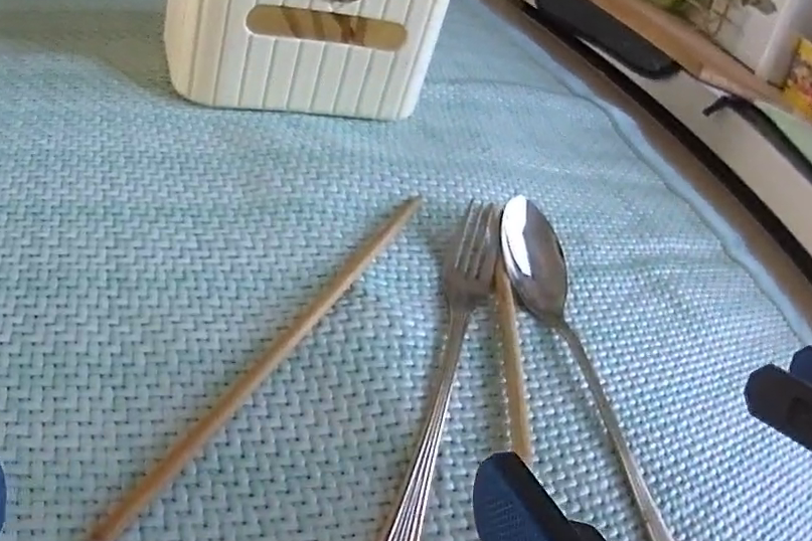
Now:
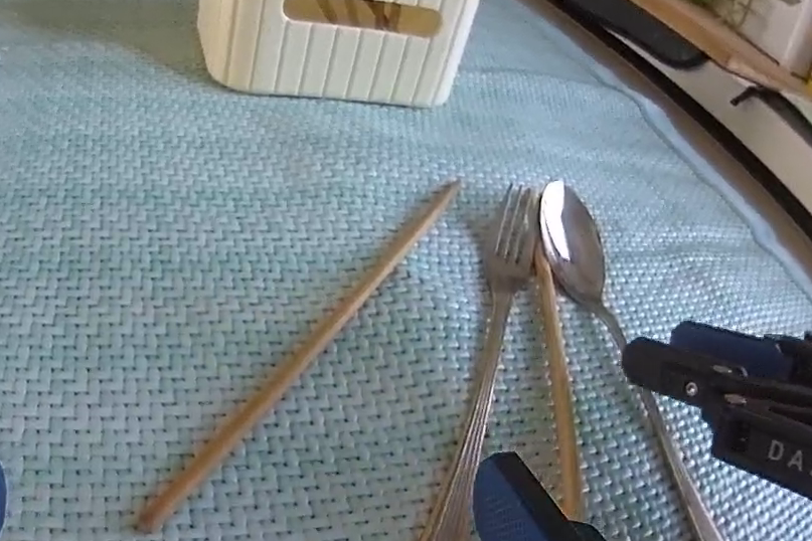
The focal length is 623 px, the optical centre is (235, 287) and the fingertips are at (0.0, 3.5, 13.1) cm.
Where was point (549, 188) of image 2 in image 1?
[512, 203]
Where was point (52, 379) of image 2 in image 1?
[8, 397]
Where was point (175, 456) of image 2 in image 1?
[126, 474]
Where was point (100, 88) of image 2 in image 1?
[63, 102]
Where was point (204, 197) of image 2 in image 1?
[163, 214]
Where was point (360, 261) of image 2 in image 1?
[317, 278]
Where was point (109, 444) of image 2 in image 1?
[62, 462]
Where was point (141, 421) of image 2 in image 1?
[94, 440]
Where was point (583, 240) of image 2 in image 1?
[544, 255]
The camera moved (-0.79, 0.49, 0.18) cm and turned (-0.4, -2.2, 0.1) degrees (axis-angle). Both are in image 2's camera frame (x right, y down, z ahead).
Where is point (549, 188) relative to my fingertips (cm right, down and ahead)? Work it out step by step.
Match in image 1: (512, 203)
Lens distortion: too large to triangulate
Depth ~ 27.2 cm
Right of the camera ~ 15.2 cm
Down from the camera ~ -4.8 cm
Offset = (right, down, depth) - fingertips = (15.2, -4.8, 27.2) - (0.0, 3.5, 13.1) = (15.2, -8.3, 14.1) cm
If I closed now, would that point be between the fingertips? no
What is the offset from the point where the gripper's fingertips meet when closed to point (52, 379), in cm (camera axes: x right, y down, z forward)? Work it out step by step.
Match in image 1: (8, 397)
Lens distortion: too large to triangulate
Depth ~ 19.2 cm
Right of the camera ~ -5.9 cm
Down from the camera ~ 2.9 cm
Offset = (right, down, depth) - fingertips = (-5.9, 2.9, 19.2) - (0.0, 3.5, 13.1) = (-5.9, -0.6, 6.1) cm
If I closed now, would that point be between the fingertips? no
